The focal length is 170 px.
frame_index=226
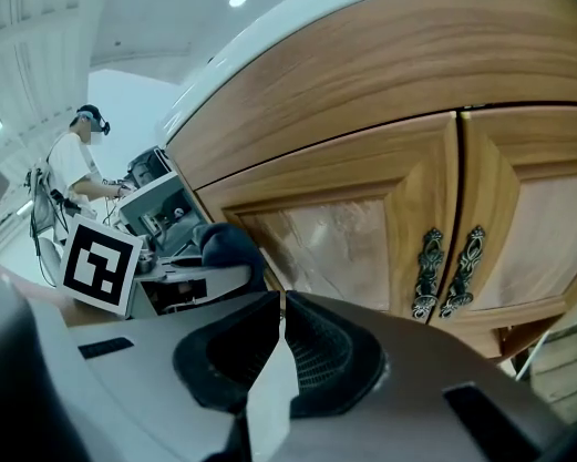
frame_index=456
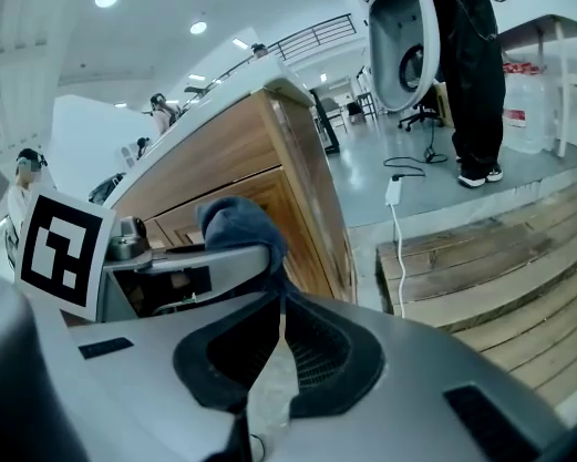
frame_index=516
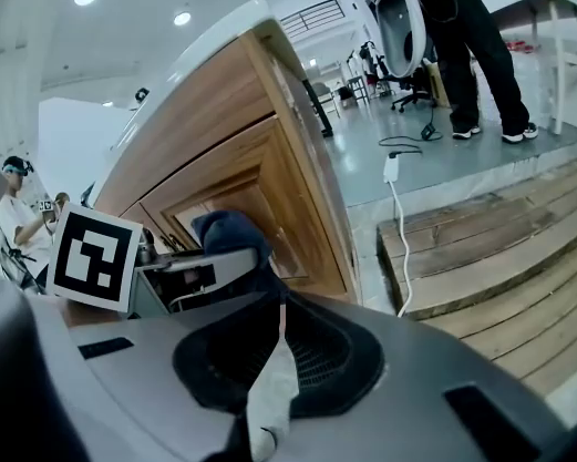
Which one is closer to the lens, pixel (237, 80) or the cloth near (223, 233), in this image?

Pixel (237, 80)

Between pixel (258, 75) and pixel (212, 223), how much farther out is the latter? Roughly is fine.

~9 centimetres

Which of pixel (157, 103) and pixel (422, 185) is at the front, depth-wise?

Pixel (157, 103)

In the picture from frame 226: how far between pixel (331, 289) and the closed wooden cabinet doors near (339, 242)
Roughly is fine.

~9 centimetres

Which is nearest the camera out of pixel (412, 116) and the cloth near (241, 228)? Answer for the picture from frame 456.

The cloth near (241, 228)

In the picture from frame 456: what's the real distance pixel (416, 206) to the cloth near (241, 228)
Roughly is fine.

~67 centimetres

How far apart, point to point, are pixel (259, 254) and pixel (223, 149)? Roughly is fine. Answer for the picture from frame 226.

~13 centimetres

